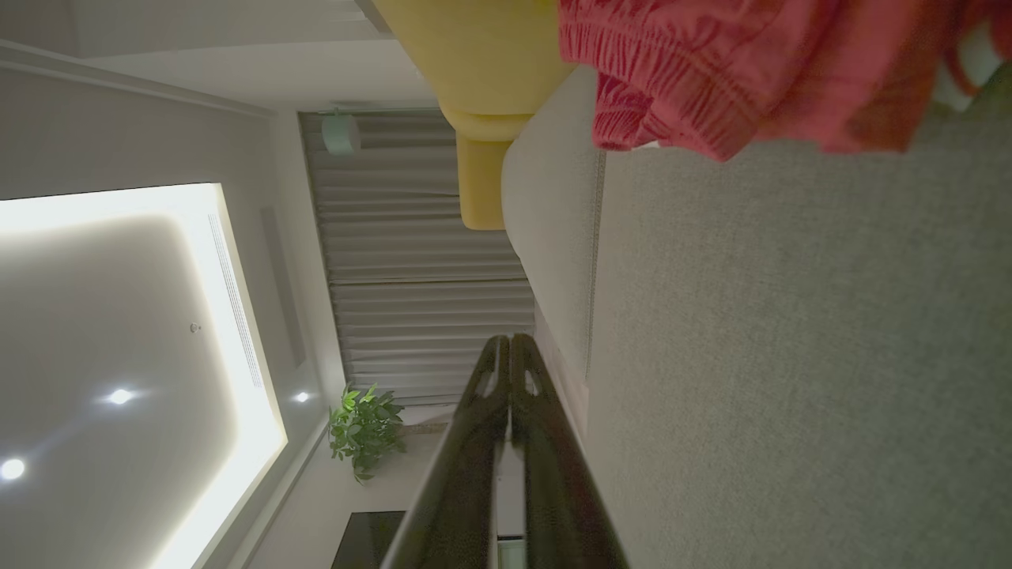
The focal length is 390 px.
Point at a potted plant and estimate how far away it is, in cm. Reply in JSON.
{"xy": [367, 421], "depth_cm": 351.0}
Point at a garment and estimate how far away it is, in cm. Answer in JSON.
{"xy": [729, 72], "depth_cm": 10.7}
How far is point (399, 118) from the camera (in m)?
3.375
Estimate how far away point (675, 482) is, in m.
0.229
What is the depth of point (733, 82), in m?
0.107
